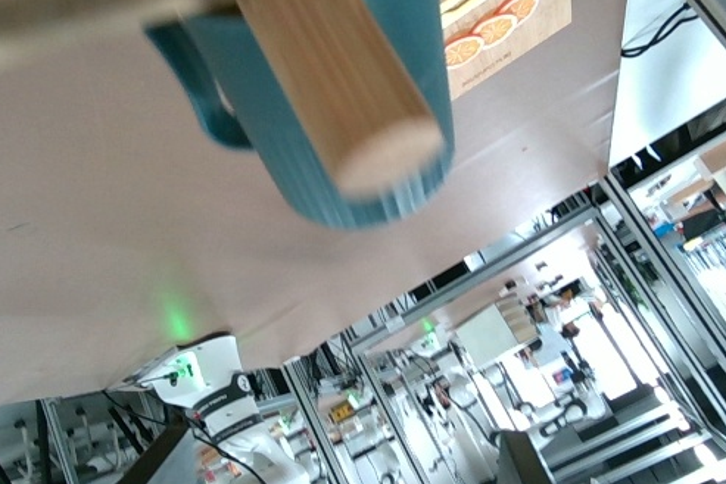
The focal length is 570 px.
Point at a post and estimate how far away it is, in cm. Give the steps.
Position in the image: (311, 25)
Opposite edges: (264, 54), (363, 1)
Size in the image = sqrt((363 - 264)^2 + (54 - 1)^2) = 112 px
True size ≈ 2.3 cm
Depth = focal length * true size / size in the image = 570 * 2.3 / 112 = 11.7 cm
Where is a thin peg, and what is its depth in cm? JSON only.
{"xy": [39, 25], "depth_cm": 9.2}
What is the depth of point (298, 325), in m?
1.521
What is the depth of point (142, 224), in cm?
67.1
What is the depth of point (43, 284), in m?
0.684
